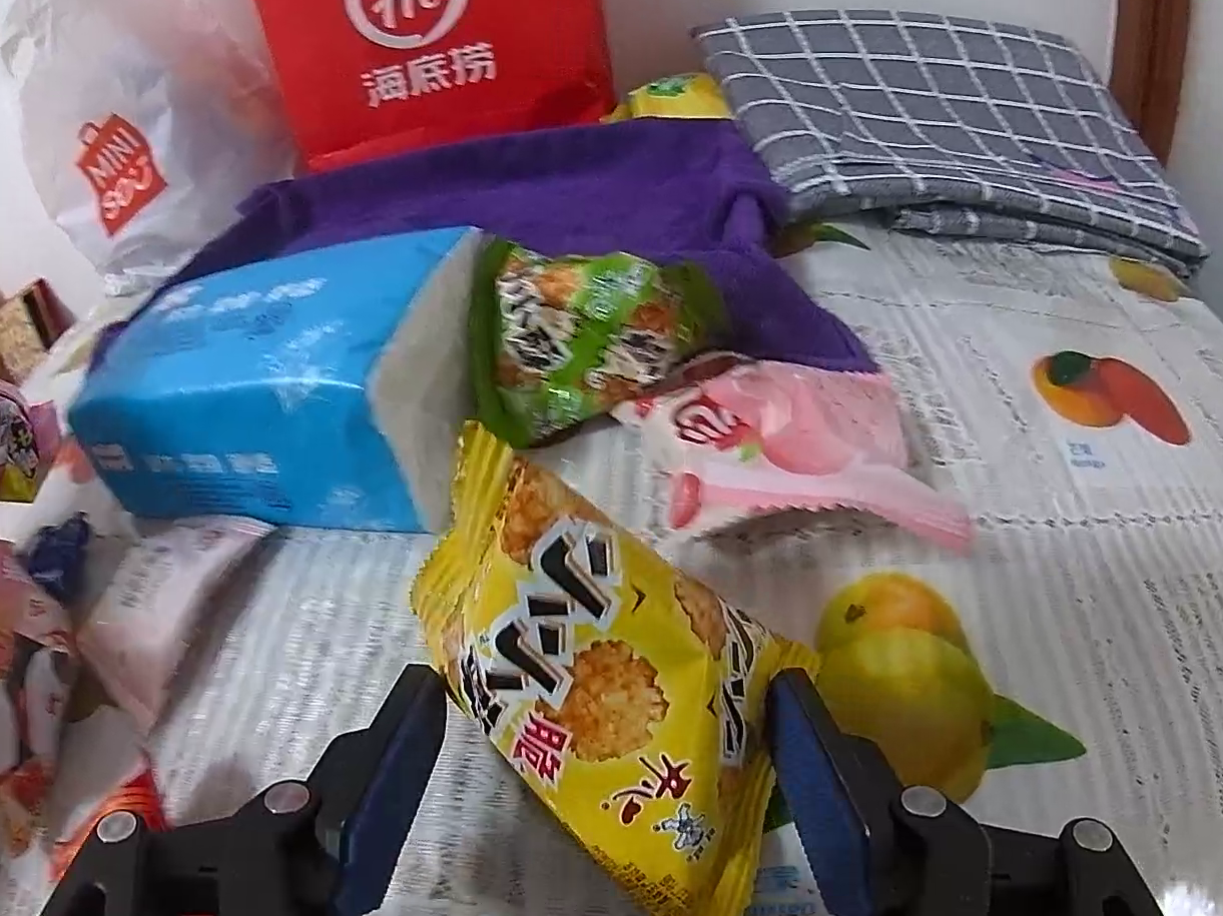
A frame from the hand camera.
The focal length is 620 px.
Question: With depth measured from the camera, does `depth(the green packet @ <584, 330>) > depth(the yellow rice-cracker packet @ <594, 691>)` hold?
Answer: yes

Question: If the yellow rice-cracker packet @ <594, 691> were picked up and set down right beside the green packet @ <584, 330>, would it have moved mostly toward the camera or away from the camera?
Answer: away from the camera

